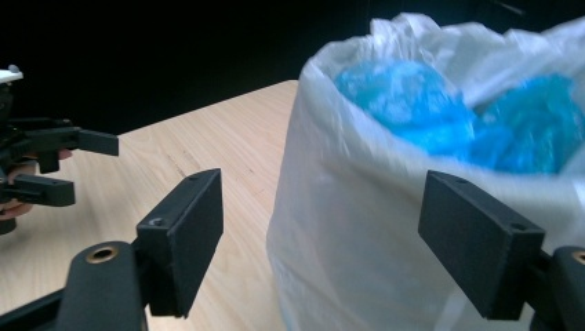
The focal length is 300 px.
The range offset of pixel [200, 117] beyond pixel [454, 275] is 47.2 centimeters.
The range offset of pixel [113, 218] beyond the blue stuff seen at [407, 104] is 15.5 centimeters.
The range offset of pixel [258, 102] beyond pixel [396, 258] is 43.5 centimeters.
